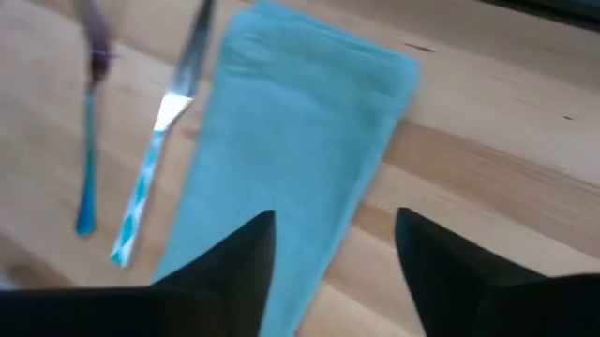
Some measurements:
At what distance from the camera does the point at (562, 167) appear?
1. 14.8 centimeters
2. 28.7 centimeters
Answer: 1
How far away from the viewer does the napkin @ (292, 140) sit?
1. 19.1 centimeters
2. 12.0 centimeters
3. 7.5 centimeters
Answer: 1
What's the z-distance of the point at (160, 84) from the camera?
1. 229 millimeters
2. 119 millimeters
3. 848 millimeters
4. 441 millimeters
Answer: 1
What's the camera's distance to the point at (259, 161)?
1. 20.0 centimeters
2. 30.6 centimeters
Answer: 1
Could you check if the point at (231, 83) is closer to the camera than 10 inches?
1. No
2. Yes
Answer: 2
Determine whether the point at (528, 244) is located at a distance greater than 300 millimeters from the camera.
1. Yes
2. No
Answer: 2
